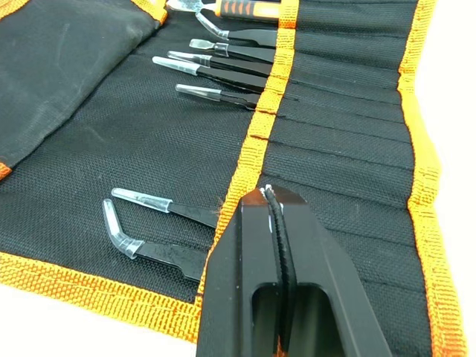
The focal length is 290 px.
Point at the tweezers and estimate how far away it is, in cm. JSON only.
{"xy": [255, 68], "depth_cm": 15.2}
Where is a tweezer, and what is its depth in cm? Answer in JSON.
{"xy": [248, 82], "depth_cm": 14.5}
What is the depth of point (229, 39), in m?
0.17
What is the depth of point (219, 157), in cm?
12.6
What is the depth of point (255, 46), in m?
0.16
